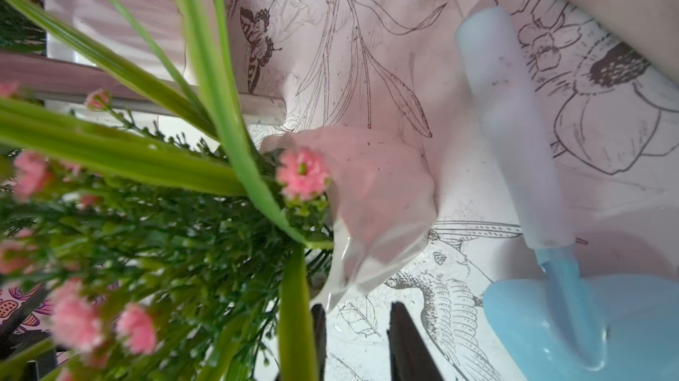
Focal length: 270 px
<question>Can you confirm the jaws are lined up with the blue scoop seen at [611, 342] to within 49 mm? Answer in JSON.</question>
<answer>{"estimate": false}</answer>
